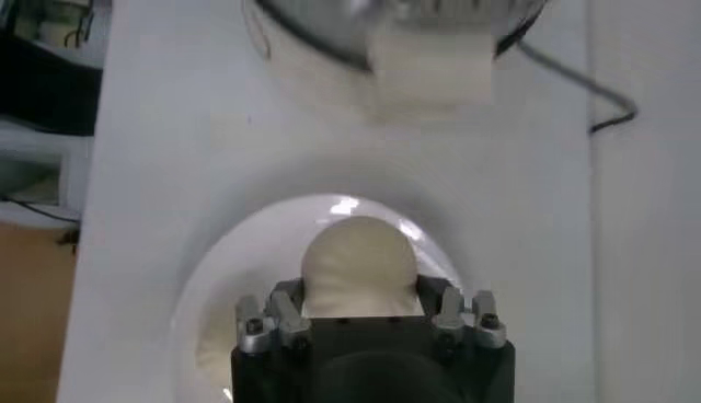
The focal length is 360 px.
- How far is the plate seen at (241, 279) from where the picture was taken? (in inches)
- 11.5 inches
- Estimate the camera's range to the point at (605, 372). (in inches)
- 12.4 inches
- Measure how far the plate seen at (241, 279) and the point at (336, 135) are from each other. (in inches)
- 5.7 inches
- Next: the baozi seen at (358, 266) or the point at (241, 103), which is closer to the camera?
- the baozi seen at (358, 266)
